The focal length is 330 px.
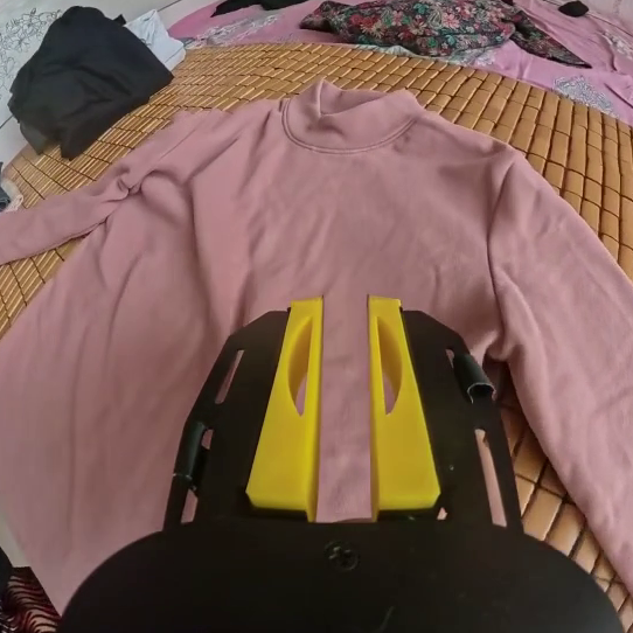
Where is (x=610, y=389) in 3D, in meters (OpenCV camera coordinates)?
(0.221, 0.060, 0.183)

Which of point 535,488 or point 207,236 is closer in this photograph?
point 535,488

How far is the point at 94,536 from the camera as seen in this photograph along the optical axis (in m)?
0.215

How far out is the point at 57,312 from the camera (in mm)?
339

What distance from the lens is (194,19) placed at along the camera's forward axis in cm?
90.9

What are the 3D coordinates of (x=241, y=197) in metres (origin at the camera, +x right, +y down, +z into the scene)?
(-0.085, -0.130, 0.345)

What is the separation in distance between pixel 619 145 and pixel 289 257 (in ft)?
1.644

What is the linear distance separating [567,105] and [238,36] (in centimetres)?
85.9

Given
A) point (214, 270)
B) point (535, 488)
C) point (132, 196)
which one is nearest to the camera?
point (535, 488)

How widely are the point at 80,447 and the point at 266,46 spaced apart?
84.8 centimetres

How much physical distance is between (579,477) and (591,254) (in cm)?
19.0

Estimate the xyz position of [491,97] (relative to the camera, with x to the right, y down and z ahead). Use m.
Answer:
(0.261, -0.332, 0.382)

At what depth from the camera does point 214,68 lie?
602mm

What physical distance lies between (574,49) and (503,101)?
0.430 meters

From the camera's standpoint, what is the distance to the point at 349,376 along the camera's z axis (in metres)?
0.242

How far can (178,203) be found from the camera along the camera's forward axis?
0.358 metres

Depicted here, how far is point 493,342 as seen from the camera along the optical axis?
0.706ft

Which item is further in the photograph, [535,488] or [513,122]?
[513,122]

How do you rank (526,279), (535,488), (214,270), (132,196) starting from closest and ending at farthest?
(535,488), (526,279), (214,270), (132,196)

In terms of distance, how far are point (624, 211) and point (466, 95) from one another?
285 millimetres

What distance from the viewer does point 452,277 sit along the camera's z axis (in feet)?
0.825

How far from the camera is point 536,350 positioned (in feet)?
0.652

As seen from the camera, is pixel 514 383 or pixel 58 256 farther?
pixel 58 256
